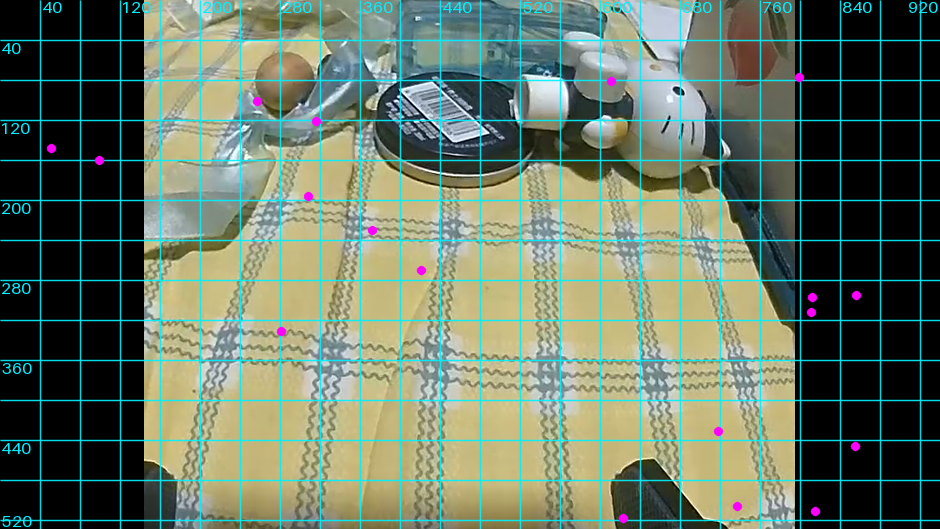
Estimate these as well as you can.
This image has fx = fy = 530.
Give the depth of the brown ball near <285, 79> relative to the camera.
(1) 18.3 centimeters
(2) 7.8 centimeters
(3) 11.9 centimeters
(1)
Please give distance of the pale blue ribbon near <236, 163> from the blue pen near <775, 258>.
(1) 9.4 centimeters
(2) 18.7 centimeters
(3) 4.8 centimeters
(2)
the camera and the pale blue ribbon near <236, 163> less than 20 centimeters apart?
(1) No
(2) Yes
(2)
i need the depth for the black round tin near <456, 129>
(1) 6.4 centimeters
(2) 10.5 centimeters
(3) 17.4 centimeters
(3)
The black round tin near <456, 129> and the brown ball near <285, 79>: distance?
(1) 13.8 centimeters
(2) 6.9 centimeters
(2)
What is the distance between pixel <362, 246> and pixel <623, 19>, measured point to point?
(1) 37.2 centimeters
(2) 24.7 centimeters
(2)
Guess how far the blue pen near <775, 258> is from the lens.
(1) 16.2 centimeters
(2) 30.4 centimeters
(1)
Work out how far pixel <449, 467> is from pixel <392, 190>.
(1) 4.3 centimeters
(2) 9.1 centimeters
(2)
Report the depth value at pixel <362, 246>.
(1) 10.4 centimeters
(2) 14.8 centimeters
(2)
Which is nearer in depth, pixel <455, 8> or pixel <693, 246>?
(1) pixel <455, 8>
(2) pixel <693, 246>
(2)
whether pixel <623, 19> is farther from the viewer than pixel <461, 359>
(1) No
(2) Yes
(2)
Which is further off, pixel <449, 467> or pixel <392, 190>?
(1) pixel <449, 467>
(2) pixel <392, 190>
(2)
